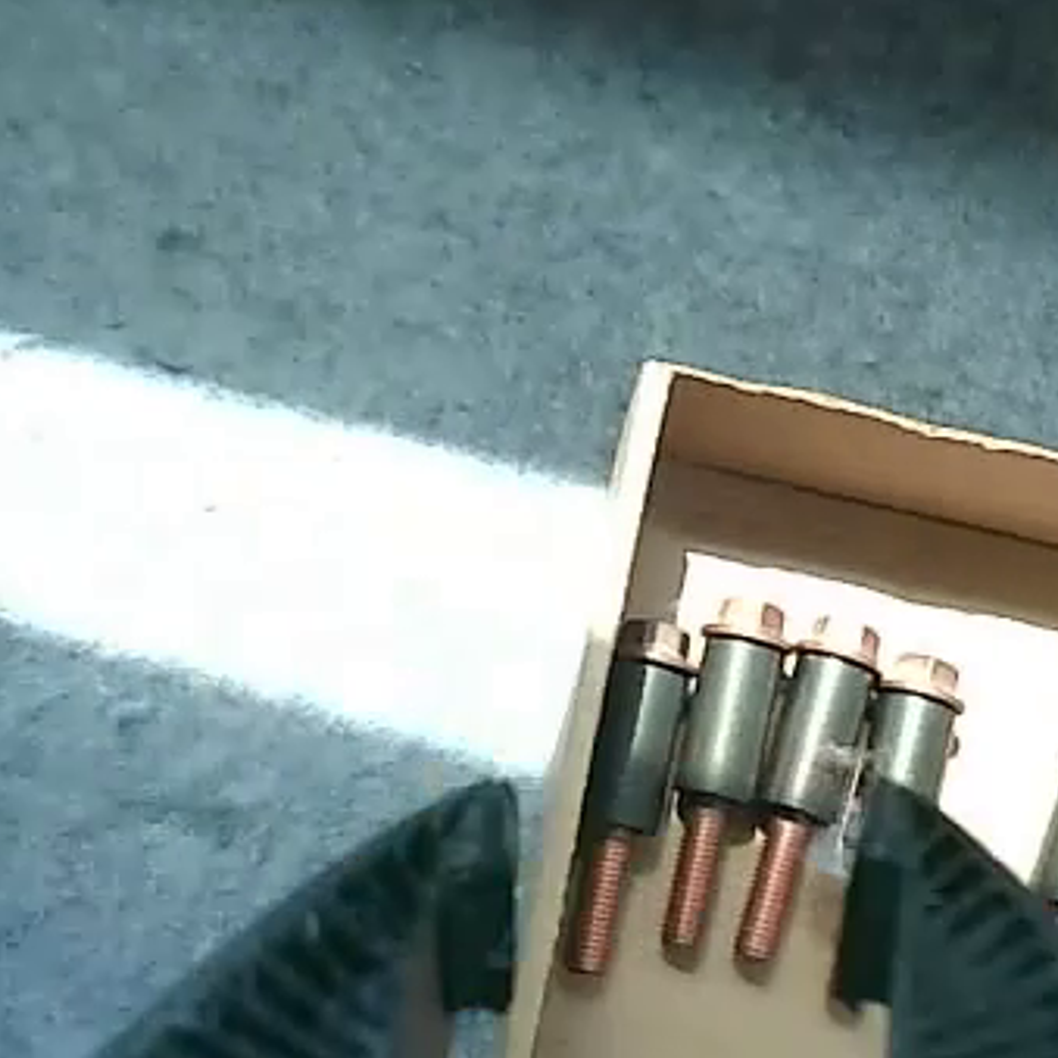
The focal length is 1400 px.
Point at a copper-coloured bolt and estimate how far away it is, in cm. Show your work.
Pixel: (775, 875)
Edge pixels: (752, 958), (794, 818)
Span in the image = √((794 - 752)² + (958 - 818)²) = 146 px
True span ≈ 3.0 cm
Depth = focal length · true span / span in the image = 1400 · 3.0 / 146 = 28.8 cm
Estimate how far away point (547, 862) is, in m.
0.252
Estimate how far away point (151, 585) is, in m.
0.304
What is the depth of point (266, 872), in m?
0.293
